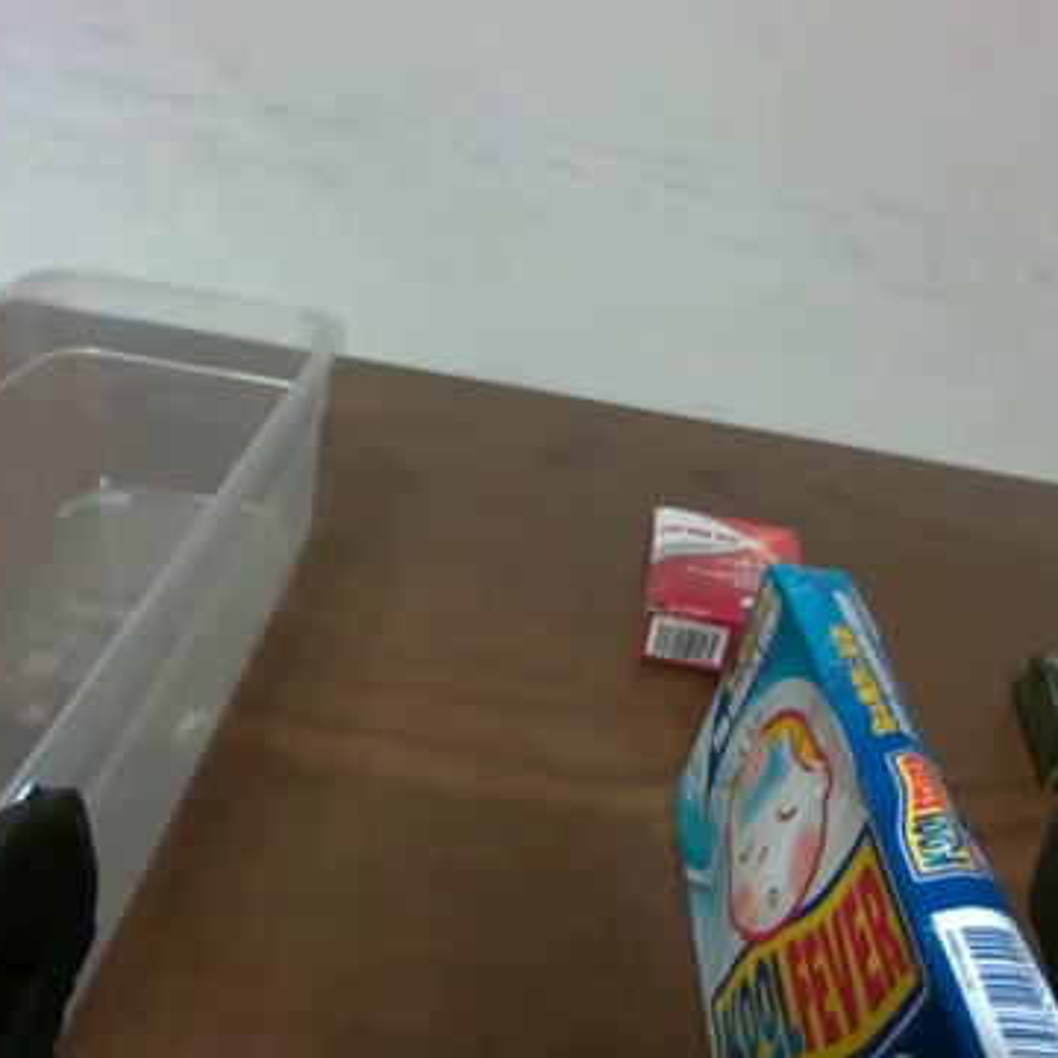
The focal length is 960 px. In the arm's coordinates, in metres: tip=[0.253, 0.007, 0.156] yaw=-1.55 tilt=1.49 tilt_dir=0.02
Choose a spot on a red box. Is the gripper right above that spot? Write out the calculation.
Red box: at (709, 553)
Spot straight below the gripper: below the picture
Error right in the picture ≈ 0.077 m
Error up in the picture ≈ 0.292 m
Picture right, in the arm's axes = (cos(yaw), sin(yaw)) = (cos(-1.55), sin(-1.55)) = (0.021, -1.000)
Picture up, in the arm's axes = (-sin(yaw), cos(yaw)) = (1.000, 0.021)
Move = error right · picture right + error up · picture up = 0.077 · (0.021, -1.000) + 0.292 · (1.000, 0.021) = (0.294, -0.071) m
Goal = tip + move = (0.253, 0.007) + (0.294, -0.071) = (0.547, -0.064) m
Length of the move = √(0.294² + (-0.071)²) = 0.302 m
Lined up (within 0.02 m)? 0.302 ≥ 0.02, so no
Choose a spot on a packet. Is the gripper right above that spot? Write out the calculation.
Packet: at (868, 959)
Spot straight below the gripper: below the picture
Error right in the picture ≈ 0.073 m
Error up in the picture ≈ 0.061 m
Picture right, in the arm's axes = (cos(yaw), sin(yaw)) = (cos(-1.55), sin(-1.55)) = (0.021, -1.000)
Picture up, in the arm's axes = (-sin(yaw), cos(yaw)) = (1.000, 0.021)
Move = error right · picture right + error up · picture up = 0.073 · (0.021, -1.000) + 0.061 · (1.000, 0.021) = (0.063, -0.072) m
Goal = tip + move = (0.253, 0.007) + (0.063, -0.072) = (0.316, -0.065) m
Length of the move = √(0.063² + (-0.072)²) = 0.096 m
Lined up (within 0.02 m)? 0.096 ≥ 0.02, so no
